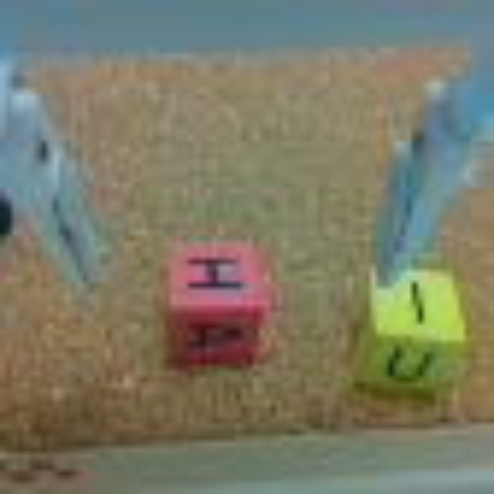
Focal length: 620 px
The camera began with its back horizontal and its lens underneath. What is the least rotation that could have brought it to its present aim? 44°
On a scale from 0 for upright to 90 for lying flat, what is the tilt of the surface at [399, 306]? 89°
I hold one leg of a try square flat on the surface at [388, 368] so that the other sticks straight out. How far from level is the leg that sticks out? 3°
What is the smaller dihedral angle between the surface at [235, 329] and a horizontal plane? 87°
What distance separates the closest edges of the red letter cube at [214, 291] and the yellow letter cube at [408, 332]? 4.0 centimeters
